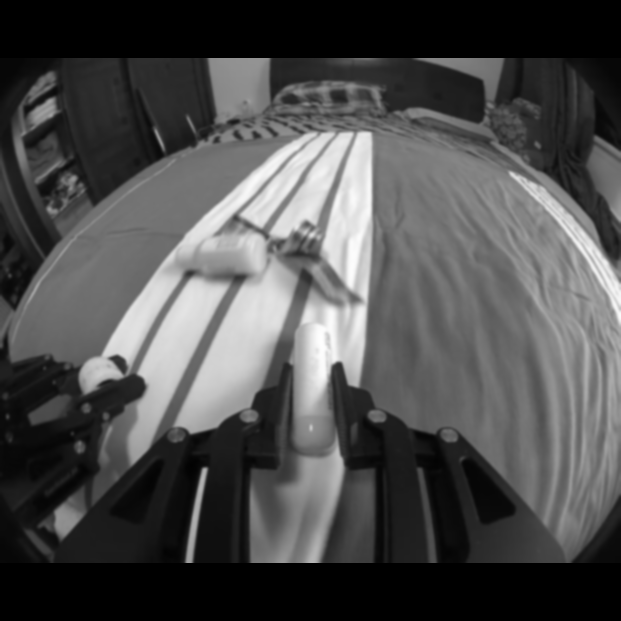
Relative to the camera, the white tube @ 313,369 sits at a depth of 110 millimeters.
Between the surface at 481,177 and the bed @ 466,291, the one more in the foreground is the bed @ 466,291.
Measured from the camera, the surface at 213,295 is 172 millimeters away.
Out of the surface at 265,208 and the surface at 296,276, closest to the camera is the surface at 296,276.
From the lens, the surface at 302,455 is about 97 millimeters away.
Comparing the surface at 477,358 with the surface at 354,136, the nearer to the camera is the surface at 477,358.
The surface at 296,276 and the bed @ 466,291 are 130 millimeters apart.
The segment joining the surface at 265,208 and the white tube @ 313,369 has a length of 210 millimeters.
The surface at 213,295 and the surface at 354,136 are 595 millimeters apart.
